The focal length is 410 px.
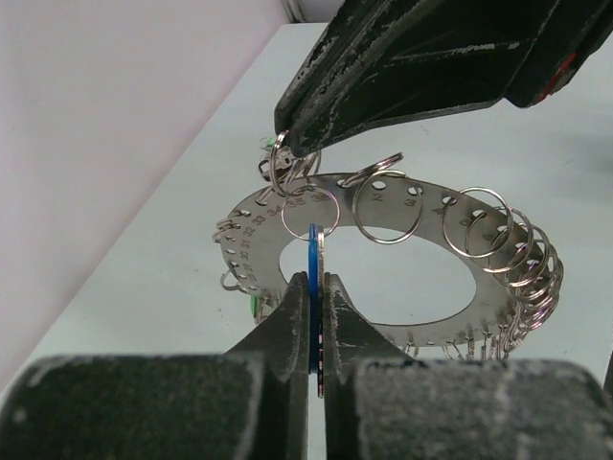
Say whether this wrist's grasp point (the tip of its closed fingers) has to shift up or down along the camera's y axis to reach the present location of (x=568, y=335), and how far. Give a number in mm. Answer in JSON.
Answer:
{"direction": "down", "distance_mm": 85}

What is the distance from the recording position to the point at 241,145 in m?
0.733

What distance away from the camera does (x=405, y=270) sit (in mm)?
491

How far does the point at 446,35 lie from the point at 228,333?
47.7 centimetres

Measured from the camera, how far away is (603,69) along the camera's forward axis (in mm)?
541

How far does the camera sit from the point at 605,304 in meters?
0.393

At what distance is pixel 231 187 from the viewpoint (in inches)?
26.94

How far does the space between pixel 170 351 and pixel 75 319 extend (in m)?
0.205

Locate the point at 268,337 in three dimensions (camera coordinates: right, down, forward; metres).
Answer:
(-0.008, 0.023, 0.088)

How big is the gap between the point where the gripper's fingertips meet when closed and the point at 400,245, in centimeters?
38.0

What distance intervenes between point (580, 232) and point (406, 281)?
0.649 feet

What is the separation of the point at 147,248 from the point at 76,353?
181 millimetres

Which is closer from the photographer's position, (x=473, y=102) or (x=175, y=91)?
(x=473, y=102)

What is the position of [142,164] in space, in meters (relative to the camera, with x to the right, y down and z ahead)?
(-0.285, -0.115, 0.729)

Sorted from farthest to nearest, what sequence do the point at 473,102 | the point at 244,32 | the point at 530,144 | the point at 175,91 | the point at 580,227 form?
the point at 244,32 → the point at 175,91 → the point at 530,144 → the point at 580,227 → the point at 473,102

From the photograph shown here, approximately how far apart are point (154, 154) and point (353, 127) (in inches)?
26.85

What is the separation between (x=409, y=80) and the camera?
0.128 m

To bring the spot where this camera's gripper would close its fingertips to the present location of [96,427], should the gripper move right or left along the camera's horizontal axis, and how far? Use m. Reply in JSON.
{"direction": "left", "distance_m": 0.020}

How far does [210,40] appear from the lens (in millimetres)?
783

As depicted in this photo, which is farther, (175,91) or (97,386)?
(175,91)

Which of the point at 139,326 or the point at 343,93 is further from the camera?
the point at 139,326

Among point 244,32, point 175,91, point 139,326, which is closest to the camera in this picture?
point 139,326

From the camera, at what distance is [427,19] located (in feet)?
0.364

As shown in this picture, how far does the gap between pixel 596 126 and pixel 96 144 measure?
71.2cm

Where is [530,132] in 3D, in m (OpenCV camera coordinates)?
(0.296, -0.129, 0.530)

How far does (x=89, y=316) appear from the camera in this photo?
2.106 feet

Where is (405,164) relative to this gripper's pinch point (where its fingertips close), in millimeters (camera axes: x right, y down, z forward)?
(136, -112, 428)
